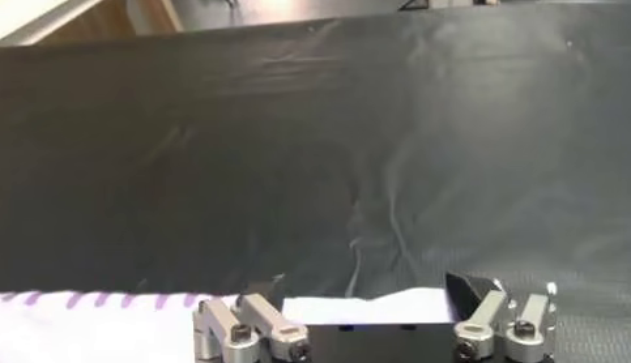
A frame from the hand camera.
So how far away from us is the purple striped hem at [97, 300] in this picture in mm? 277 mm
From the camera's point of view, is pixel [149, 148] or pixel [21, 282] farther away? Pixel [149, 148]
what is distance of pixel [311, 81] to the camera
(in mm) 438 mm
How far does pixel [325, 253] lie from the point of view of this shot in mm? 275 mm
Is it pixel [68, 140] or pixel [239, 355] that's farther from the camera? Pixel [68, 140]
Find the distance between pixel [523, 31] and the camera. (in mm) 425 mm
